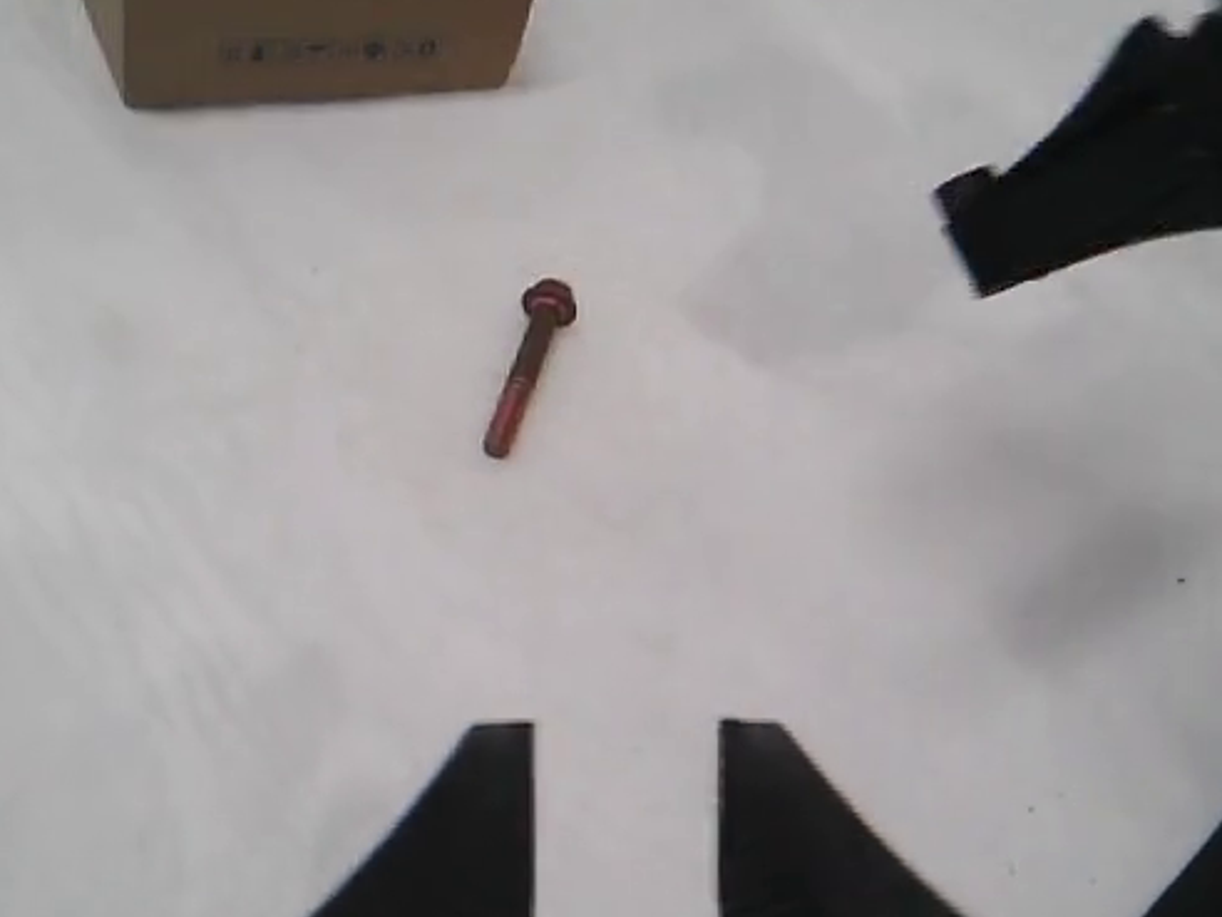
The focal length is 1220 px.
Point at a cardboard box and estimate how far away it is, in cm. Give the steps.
Pixel: (299, 43)
Endpoints: (93, 26), (525, 26)
Span in pixels = 525 − 93 = 432 px
True span ≈ 15.3 cm
Depth = focal length × true span / span in pixels = 1220 × 15.3 / 432 = 43.2 cm
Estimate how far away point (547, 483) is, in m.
0.406
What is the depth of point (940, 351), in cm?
50.1
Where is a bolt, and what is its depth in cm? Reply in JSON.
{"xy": [525, 371], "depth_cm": 41.3}
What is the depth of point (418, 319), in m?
0.424
